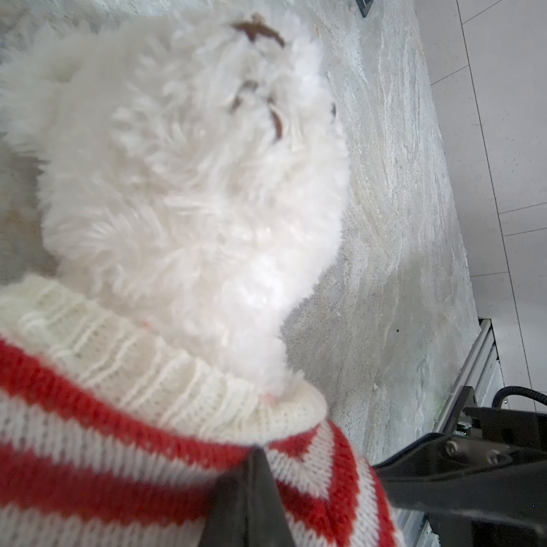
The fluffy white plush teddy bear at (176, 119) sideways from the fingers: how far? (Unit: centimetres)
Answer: 1.6 centimetres to the left.
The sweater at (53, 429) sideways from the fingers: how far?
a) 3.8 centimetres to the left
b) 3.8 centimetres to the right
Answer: a
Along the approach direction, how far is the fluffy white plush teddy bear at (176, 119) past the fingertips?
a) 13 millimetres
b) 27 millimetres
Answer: b
